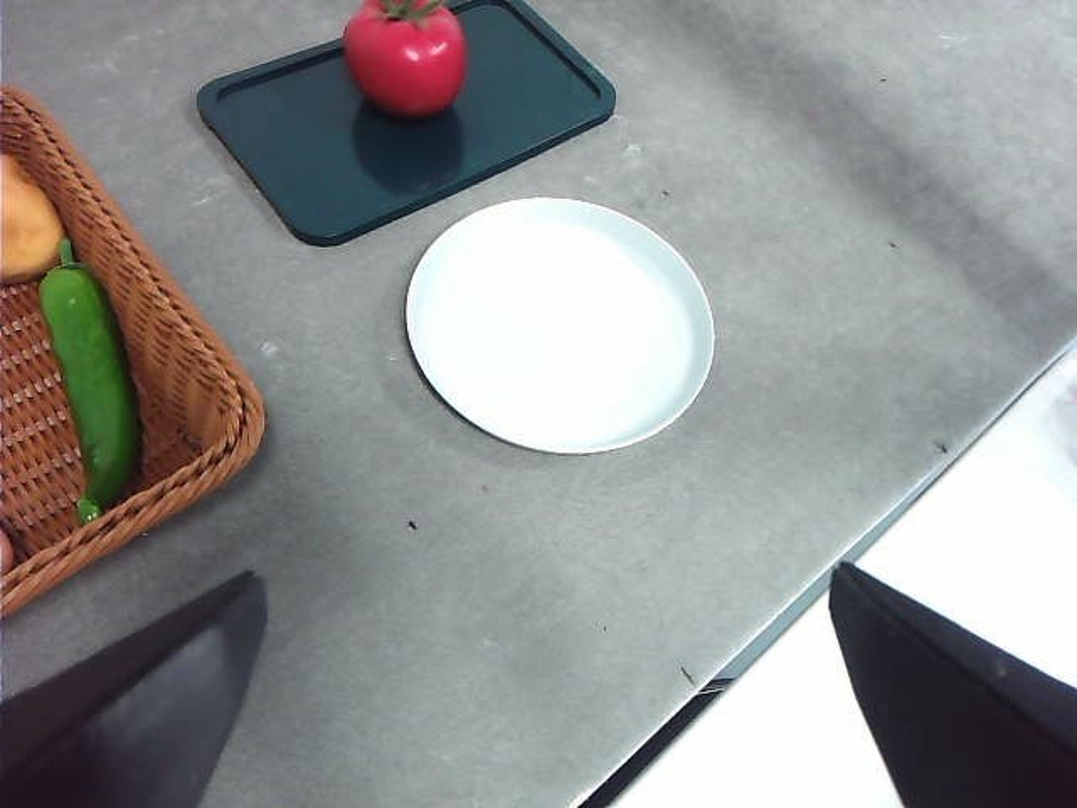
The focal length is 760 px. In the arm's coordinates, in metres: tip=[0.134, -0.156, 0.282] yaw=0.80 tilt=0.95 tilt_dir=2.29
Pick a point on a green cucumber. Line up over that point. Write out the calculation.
Green cucumber: pixel (95, 381)
Where the gripper would land: (490, 798)
Error right in the picture: about -0.203 m
Error up in the picture: about 0.176 m
Picture right, in the arm's axes = (cos(yaw), sin(yaw)) = (cos(0.80), sin(0.80)) = (0.697, 0.717)
Picture up, in the arm's axes = (-sin(yaw), cos(yaw)) = (-0.717, 0.697)
Move = error right * picture right + error up * picture up = -0.203 * (0.697, 0.717) + 0.176 * (-0.717, 0.697) = (-0.268, -0.023) m
Target = tip + move = (0.134, -0.156) + (-0.268, -0.023) = (-0.134, -0.179) m
Distance to move = sqrt((-0.268)^2 + (-0.023)^2) = 0.269 m
Lined up already (within 0.02 m)? 0.269 >= 0.02, so no
